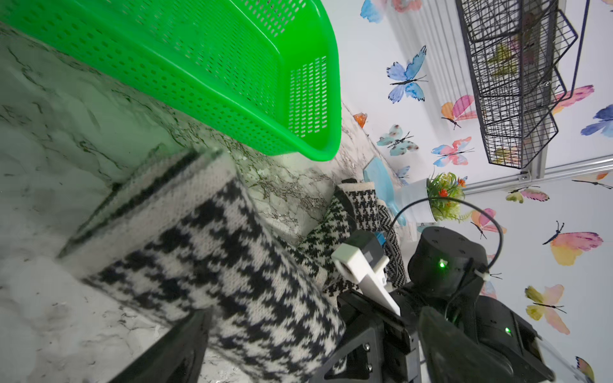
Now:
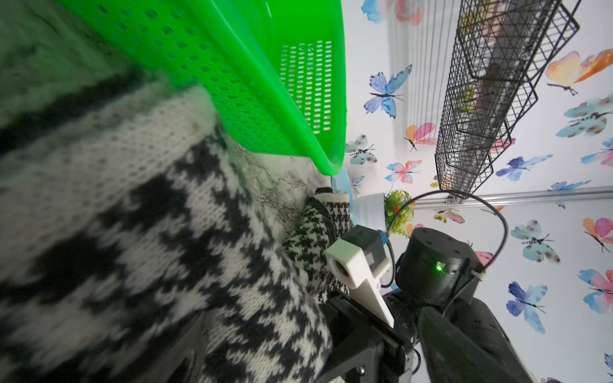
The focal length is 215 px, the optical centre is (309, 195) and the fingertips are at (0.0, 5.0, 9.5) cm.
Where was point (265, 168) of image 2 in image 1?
[284, 167]
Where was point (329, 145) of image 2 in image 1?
[326, 139]
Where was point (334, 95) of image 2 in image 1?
[329, 98]
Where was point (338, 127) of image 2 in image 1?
[333, 123]
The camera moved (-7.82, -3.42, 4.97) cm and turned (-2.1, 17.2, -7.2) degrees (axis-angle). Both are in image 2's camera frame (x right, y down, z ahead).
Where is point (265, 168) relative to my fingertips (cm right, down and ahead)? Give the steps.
Same point in image 1: (284, 167)
Lens distortion: small
Without the rotation = (284, 167) rotated by (2.1, -17.2, 7.2) degrees = (219, 149)
Shift in x = 219 - 265 = -46 px
Pixels from centre = 219 - 309 = -90 px
Depth = (focal length * move right - pixels from centre * move ahead) / shift = (215 * (-7.82) - (-90) * 4.97) / (-46) = (-1681.3 - (-447.3)) / (-46) = -1234 / (-46) = 26.8 cm
Right of the camera ≈ -5.5 cm
Down from the camera ≈ -3.2 cm
From the fingertips = (right, down, depth) - fingertips = (-5.5, -3.2, 26.8) - (0.0, 5.0, 9.5) = (-5.5, -8.2, 17.3) cm
Is that point where the fingertips would close? no
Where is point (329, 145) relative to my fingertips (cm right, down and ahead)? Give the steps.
Same point in image 1: (326, 139)
Lens distortion: small
Without the rotation = (326, 139) rotated by (2.1, -17.2, 7.2) degrees = (268, 128)
Shift in x = 268 - 329 = -61 px
Pixels from centre = 268 - 309 = -41 px
Depth = (focal length * move right - pixels from centre * move ahead) / shift = (215 * (-7.82) - (-41) * 4.97) / (-61) = (-1681.3 - (-203.77)) / (-61) = -1477.53 / (-61) = 24.2 cm
Right of the camera ≈ 2.3 cm
Down from the camera ≈ -5.2 cm
From the fingertips = (right, down, depth) - fingertips = (2.3, -5.2, 24.2) - (0.0, 5.0, 9.5) = (2.3, -10.2, 14.7) cm
Is that point where the fingertips would close? no
